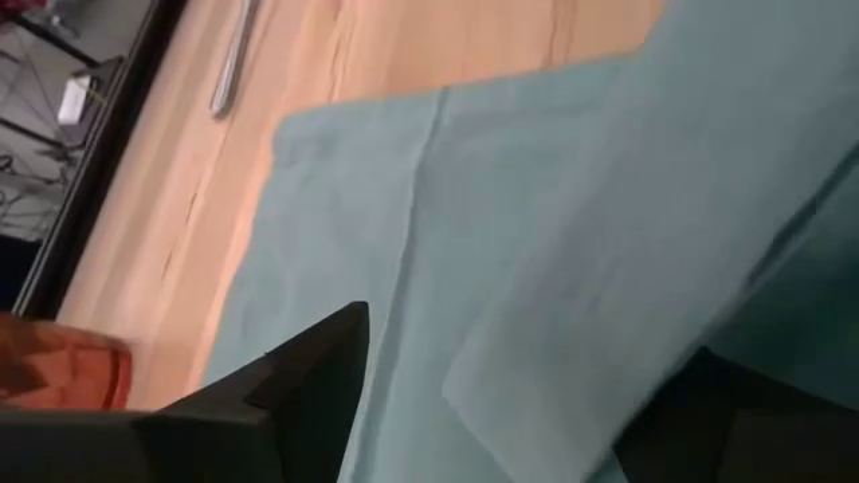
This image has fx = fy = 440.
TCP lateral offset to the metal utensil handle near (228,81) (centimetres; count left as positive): +16.0
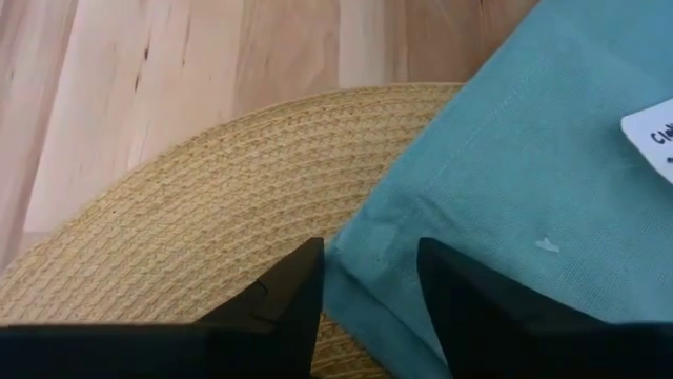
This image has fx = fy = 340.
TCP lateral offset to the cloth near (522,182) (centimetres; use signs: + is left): -4.7
